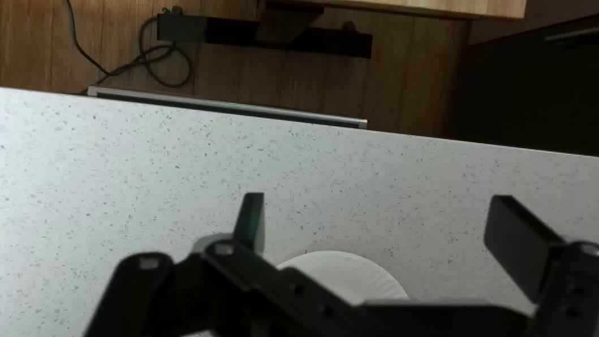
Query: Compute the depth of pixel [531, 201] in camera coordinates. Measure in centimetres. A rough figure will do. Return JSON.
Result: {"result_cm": 50}
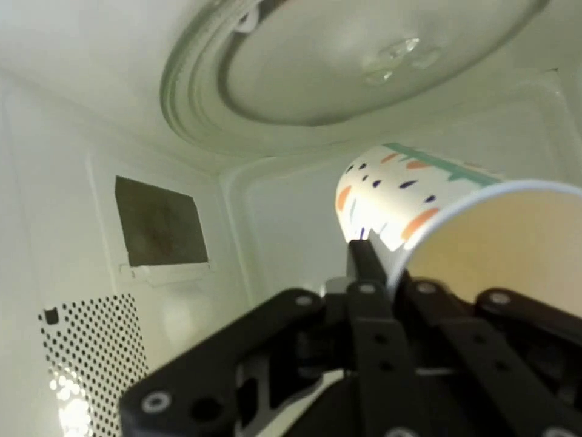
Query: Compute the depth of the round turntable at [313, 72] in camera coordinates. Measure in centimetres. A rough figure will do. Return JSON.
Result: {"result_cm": 24}
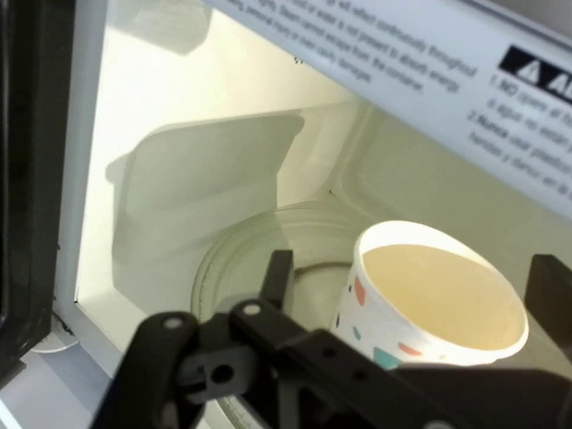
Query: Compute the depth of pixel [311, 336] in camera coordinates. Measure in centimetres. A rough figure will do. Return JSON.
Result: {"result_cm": 10}
